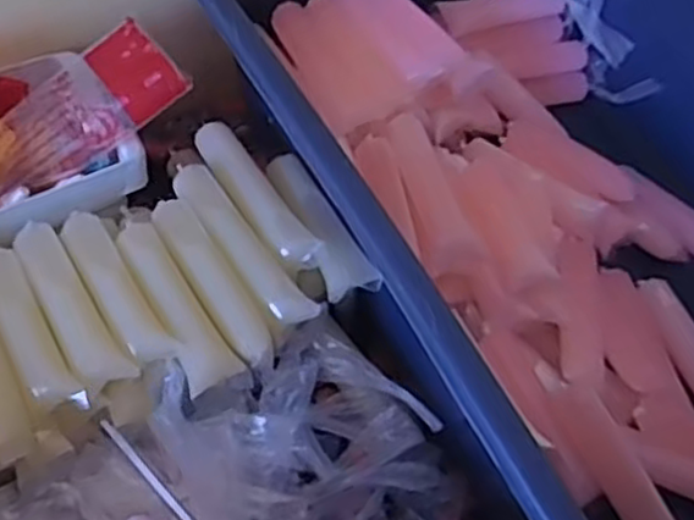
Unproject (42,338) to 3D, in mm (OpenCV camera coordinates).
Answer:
(-162, 42, 444)

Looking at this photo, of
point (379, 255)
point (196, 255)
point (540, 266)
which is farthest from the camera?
point (540, 266)

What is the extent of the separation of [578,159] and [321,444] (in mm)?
290

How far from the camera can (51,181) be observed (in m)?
0.514

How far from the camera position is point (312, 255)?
0.503m

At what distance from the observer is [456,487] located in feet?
1.615

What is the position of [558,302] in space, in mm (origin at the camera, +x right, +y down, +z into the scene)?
(134, 27, 550)

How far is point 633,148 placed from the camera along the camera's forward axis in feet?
2.324

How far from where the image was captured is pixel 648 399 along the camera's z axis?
0.520 meters

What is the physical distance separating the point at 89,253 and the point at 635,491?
33.9 cm

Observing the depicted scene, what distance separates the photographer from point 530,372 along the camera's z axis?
0.526 meters

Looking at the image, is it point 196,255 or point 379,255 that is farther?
point 196,255

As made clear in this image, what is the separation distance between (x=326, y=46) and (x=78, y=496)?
0.334 metres

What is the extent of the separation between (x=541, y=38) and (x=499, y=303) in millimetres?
291

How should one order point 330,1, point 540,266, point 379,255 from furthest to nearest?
point 330,1 > point 540,266 > point 379,255

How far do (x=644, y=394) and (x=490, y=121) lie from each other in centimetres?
23.4

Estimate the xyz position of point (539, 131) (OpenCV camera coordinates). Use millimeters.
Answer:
(144, -97, 648)

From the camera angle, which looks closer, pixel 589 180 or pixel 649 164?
pixel 589 180

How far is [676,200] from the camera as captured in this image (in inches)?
25.17

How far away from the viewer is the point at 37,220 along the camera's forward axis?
48.2cm

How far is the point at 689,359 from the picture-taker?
56.7cm

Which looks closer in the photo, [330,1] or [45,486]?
[45,486]

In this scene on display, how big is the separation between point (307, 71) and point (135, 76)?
0.123 m
